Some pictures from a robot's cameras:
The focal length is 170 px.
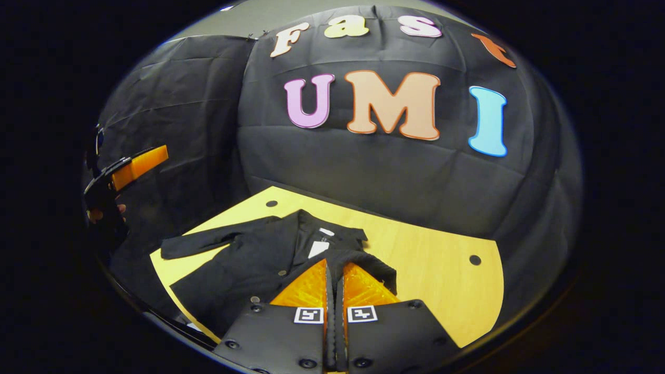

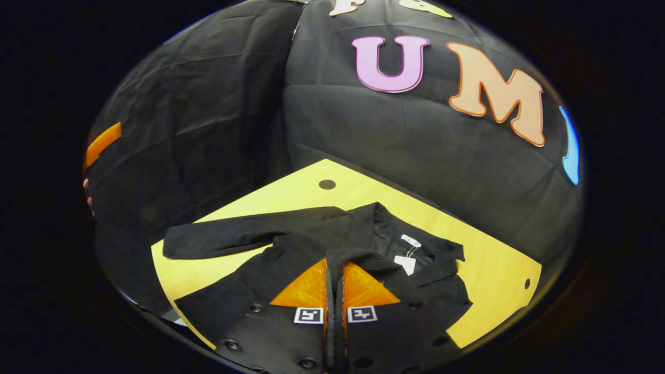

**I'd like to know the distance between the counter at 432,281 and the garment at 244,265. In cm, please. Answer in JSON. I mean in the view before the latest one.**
{"estimate_cm": 50.2}

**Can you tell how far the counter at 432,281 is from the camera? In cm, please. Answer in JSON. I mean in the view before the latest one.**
{"estimate_cm": 33.1}

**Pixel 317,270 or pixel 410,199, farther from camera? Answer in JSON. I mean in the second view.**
{"estimate": "pixel 410,199"}

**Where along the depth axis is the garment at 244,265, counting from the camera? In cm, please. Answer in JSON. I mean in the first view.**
{"estimate_cm": 36.8}

